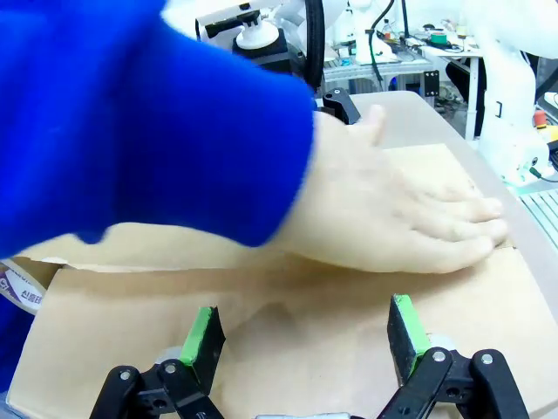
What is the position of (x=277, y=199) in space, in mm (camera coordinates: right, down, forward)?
(0, -6, 119)

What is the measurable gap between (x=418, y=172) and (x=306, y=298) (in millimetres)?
152

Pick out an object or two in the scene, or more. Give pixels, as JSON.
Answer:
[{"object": "blue sleeve", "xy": [149, 122]}]

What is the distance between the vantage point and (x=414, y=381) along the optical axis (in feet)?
0.25

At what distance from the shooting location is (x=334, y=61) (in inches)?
57.98

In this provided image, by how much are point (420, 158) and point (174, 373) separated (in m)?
0.25

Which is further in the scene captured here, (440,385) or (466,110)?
(466,110)

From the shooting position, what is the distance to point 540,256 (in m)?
0.26

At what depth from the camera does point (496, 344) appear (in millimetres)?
115

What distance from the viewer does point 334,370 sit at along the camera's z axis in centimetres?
12.7

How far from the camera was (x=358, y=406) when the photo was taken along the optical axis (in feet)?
0.37

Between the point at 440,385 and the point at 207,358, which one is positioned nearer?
the point at 440,385

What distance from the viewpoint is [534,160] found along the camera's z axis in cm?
51.5

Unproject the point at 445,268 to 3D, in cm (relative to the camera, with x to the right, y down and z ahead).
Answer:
(9.5, 3.1, 16.0)

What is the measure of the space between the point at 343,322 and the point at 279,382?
0.04 m

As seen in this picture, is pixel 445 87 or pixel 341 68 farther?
pixel 445 87

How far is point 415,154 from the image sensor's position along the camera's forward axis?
266 mm

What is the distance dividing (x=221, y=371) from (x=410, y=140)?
0.47 m
